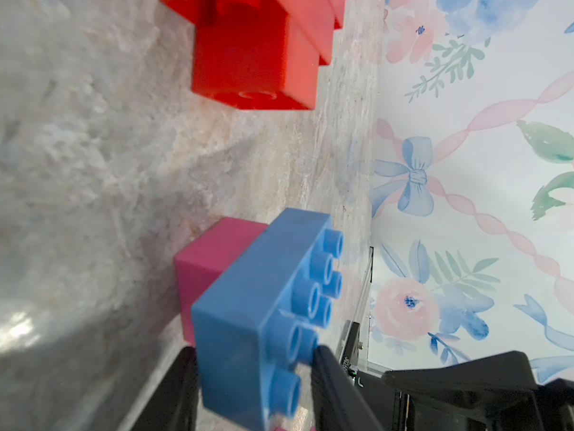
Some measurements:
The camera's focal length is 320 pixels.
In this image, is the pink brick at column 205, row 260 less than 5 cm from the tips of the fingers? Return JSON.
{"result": true}
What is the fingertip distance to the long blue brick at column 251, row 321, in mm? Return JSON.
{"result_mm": 30}
